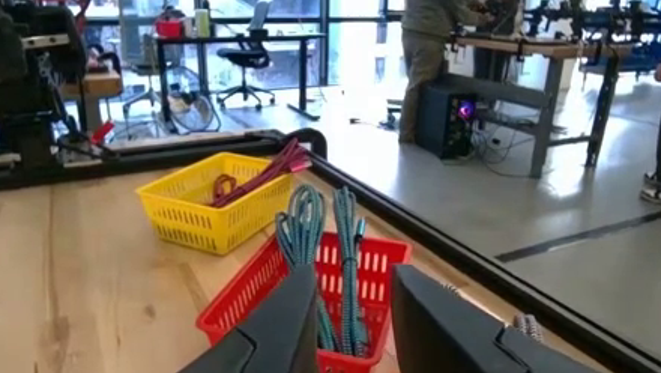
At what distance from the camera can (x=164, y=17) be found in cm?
372.3

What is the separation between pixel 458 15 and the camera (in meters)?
3.272

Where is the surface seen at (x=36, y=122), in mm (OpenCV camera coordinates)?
(-388, -84, 637)

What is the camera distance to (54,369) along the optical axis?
12.63 inches

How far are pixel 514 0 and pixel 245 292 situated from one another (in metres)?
3.346

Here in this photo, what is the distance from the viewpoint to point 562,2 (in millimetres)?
3144

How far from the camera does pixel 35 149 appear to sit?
64.4 cm

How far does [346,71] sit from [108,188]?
4.270 meters

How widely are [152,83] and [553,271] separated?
10.461 ft

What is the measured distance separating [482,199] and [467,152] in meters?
0.799

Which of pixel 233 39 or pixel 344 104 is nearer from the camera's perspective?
pixel 233 39

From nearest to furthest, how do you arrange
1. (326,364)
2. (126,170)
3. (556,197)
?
1. (326,364)
2. (126,170)
3. (556,197)

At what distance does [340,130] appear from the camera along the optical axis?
4.243 metres

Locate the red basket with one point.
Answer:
(323,318)

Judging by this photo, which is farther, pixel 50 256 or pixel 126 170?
pixel 126 170

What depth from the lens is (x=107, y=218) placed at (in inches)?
21.89

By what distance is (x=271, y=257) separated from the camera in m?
0.372

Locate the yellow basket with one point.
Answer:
(212,200)

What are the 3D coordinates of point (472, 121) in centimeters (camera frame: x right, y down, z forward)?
(100.4, -46.0, 351.4)
